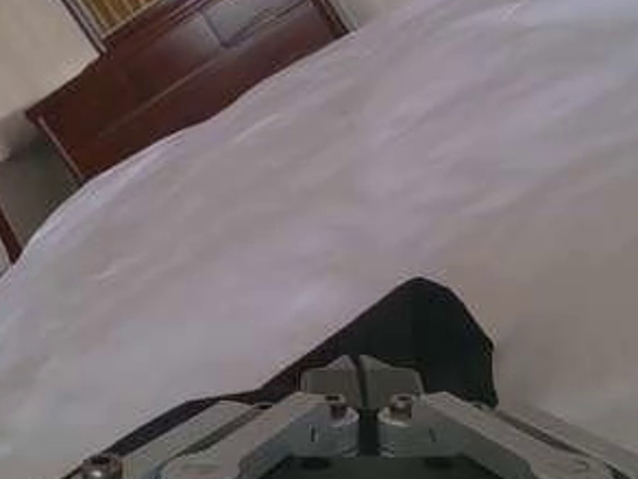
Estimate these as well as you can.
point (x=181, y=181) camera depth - 102.0 cm
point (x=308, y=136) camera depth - 82.9 cm
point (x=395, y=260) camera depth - 46.0 cm
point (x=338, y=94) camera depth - 92.9 cm
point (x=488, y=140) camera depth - 52.0 cm
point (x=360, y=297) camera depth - 44.7 cm
